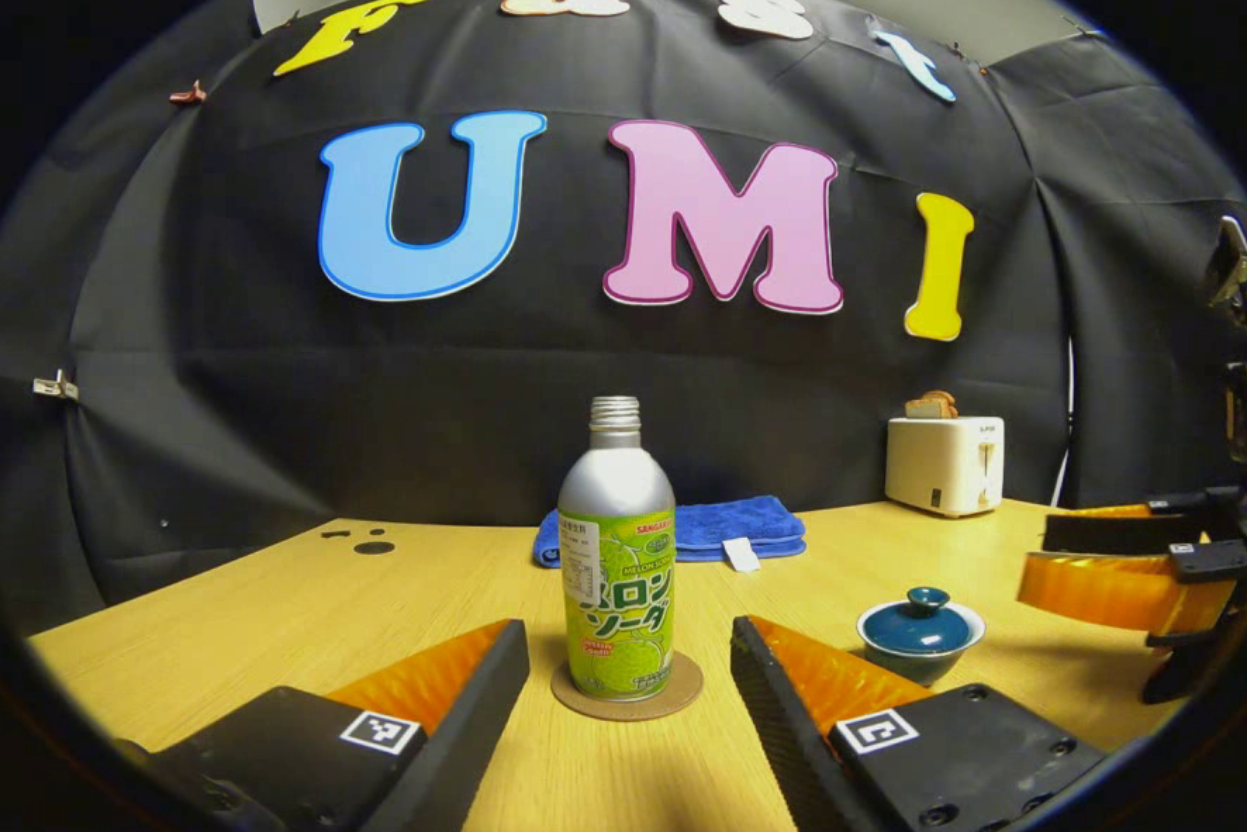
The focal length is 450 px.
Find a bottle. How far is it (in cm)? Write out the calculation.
Location: (614, 503)
Edge pixels: (560, 548), (674, 548)
Apparent span = 674 - 560 = 114 px
Actual span ~ 5.5 cm
Depth = focal length * actual span / apparent span = 450 * 5.5 / 114 = 21.7 cm
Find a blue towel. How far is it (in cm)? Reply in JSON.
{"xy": [708, 524], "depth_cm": 50.1}
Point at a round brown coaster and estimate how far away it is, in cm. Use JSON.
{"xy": [670, 700], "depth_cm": 20.5}
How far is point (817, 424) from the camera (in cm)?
56.2
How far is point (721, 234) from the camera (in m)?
0.49
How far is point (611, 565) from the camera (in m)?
0.20
